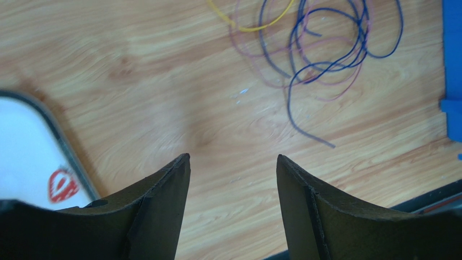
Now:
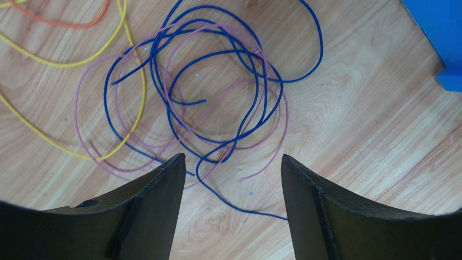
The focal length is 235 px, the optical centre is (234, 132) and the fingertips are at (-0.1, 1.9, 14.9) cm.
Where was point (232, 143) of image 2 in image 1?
[318, 73]
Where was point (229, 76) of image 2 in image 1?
[340, 30]
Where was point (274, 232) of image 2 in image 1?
[308, 155]
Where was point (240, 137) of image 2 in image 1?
[325, 73]
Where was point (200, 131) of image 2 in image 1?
[303, 54]
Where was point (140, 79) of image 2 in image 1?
out of view
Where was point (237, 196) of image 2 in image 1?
[298, 114]
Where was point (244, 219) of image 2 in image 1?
[292, 133]
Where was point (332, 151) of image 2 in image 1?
[368, 115]
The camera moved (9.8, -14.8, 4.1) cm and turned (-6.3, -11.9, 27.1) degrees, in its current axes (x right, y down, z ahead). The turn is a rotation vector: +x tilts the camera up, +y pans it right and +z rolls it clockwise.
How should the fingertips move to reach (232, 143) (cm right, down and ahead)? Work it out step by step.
Same point in image 1: (318, 73)
Lens distortion: small
Without the rotation = (318, 73) rotated by (6.3, 11.9, -27.1) degrees = (332, -10)
Shift in y = -10 - 143 = -153 px
Pixels from centre = -10 - 132 = -142 px
Depth = (focal length * move down - pixels from centre * move ahead) / shift = (235 * (-14.8) - (-142) * 4.1) / (-153) = (-3478 - (-582.2)) / (-153) = -2895.8 / (-153) = 18.9 cm
Right of the camera = (x - centre x) * depth / focal length = (232 - 234) * 18.9 / 235 = -0.2 cm
Down from the camera = (y - centre y) * depth / focal length = (143 - 132) * 18.9 / 235 = 0.9 cm
From the fingertips = (right, down, depth) - fingertips = (-0.2, 0.9, 18.9) - (-0.1, 1.9, 14.9) = (-0.1, -1.0, 4.0) cm
Between the fingers? no
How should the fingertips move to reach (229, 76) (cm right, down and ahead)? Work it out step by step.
Same point in image 1: (340, 30)
Lens distortion: small
Without the rotation = (340, 30) rotated by (6.3, 11.9, -27.1) degrees = (335, -72)
Shift in y = -72 - 76 = -148 px
Pixels from centre = -72 - 132 = -204 px
Depth = (focal length * move down - pixels from centre * move ahead) / shift = (235 * (-14.8) - (-204) * 4.1) / (-148) = (-3478 - (-836.4)) / (-148) = -2641.6 / (-148) = 17.8 cm
Right of the camera = (x - centre x) * depth / focal length = (229 - 234) * 17.8 / 235 = -0.4 cm
Down from the camera = (y - centre y) * depth / focal length = (76 - 132) * 17.8 / 235 = -4.2 cm
From the fingertips = (right, down, depth) - fingertips = (-0.4, -4.2, 17.8) - (-0.1, 1.9, 14.9) = (-0.3, -6.1, 2.9) cm
Between the fingers? no
